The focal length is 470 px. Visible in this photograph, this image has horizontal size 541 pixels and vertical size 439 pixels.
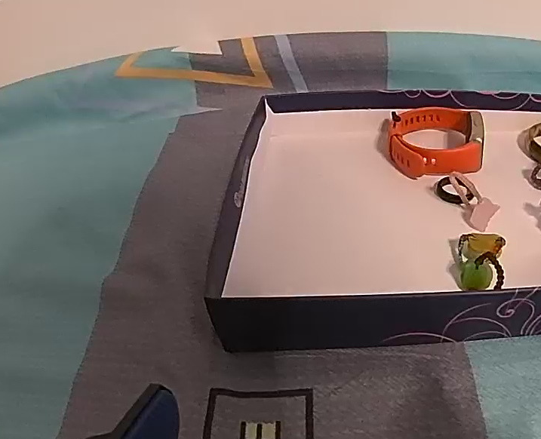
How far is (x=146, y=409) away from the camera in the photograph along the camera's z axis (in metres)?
0.097

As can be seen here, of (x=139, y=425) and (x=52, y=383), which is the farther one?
(x=52, y=383)

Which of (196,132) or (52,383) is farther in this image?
(196,132)

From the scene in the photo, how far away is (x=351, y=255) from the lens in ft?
0.714

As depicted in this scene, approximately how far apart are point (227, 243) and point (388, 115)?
0.163 metres

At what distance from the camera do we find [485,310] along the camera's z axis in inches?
6.14

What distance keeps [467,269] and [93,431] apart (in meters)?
0.173

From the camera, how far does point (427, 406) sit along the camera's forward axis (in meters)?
0.152

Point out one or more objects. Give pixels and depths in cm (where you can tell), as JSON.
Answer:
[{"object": "black ring", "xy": [450, 195]}, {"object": "orange watch", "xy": [435, 142]}, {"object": "shallow navy tray", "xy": [511, 308], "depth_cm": 15.5}, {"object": "cloth", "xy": [5, 252], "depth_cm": 26.4}]

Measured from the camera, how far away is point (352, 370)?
17.0 cm

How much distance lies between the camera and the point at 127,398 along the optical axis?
0.172 meters

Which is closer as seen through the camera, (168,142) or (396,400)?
(396,400)

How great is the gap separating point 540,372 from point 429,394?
4.7 cm

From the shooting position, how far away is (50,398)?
17.6cm

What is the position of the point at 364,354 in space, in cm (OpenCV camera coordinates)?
(3.6, 5.3, 17.4)

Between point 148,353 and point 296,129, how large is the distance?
186 millimetres

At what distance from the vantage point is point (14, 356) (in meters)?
0.196

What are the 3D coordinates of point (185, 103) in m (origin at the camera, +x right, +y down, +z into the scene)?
(-0.080, -0.105, 0.411)
